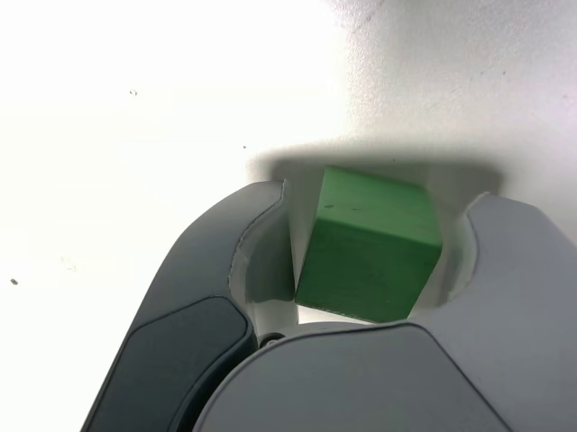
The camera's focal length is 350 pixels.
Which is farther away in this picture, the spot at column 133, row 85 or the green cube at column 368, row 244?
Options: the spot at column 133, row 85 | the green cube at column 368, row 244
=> the spot at column 133, row 85
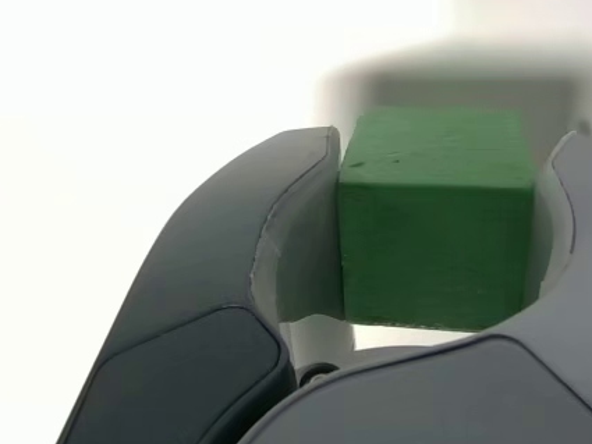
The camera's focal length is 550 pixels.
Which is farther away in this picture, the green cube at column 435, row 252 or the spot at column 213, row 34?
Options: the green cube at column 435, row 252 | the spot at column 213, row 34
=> the spot at column 213, row 34
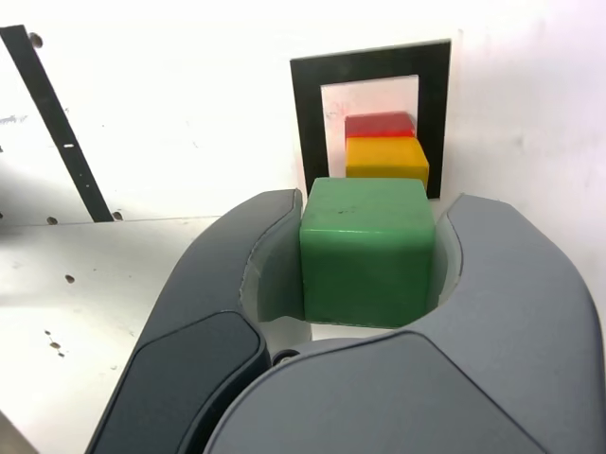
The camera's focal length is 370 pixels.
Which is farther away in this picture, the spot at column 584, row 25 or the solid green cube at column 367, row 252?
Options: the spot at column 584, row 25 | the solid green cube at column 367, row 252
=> the spot at column 584, row 25
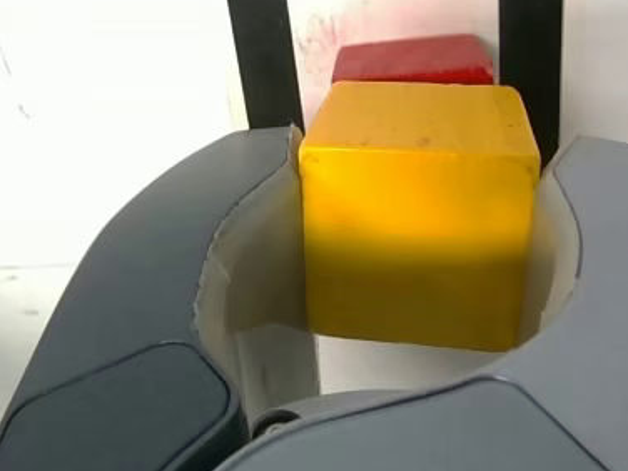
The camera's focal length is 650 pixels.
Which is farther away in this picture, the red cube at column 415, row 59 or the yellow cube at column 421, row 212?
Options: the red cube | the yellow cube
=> the red cube
